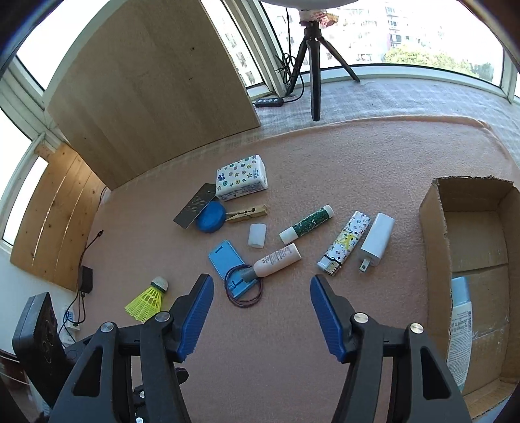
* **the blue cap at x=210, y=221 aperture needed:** 4.9 cm.
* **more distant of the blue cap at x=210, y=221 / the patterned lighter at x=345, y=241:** The blue cap.
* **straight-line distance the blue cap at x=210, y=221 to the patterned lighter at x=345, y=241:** 18.9 cm.
